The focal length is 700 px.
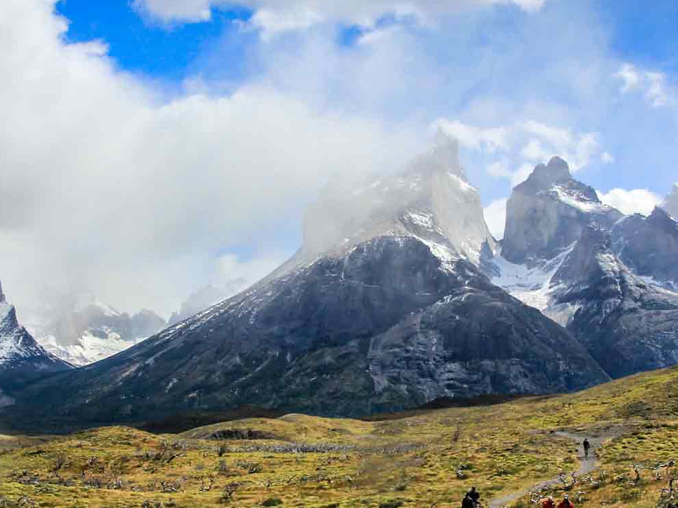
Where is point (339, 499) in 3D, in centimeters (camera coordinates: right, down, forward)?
(-4, 2165, 6181)

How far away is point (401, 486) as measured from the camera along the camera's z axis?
2633 inches

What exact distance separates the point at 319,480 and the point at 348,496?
558 inches

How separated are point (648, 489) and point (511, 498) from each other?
1236 cm

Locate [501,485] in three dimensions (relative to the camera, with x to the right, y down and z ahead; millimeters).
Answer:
(13820, 19880, 61079)

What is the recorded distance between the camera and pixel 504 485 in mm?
60526

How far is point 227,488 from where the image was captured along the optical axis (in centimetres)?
7388

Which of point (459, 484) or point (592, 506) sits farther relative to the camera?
point (459, 484)

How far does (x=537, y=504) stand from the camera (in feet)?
141

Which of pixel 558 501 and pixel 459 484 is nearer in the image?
pixel 558 501

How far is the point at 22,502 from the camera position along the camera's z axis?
48.5 meters

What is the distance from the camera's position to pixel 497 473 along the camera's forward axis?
226 feet

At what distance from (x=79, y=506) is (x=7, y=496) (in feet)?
18.5

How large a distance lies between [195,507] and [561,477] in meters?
30.4

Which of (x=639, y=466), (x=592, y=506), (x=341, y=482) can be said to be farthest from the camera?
(x=341, y=482)

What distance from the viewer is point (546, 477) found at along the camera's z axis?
6310 cm

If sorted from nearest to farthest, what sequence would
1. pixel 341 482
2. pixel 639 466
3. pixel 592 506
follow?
pixel 592 506, pixel 639 466, pixel 341 482

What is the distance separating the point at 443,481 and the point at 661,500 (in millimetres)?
34321

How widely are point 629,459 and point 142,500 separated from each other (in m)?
44.6

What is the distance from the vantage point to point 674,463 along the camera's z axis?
53.8 metres

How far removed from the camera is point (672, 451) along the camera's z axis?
67.7 metres

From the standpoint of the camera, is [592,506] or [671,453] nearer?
[592,506]

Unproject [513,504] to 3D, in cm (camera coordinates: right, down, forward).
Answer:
(1125, 1628, 4624)
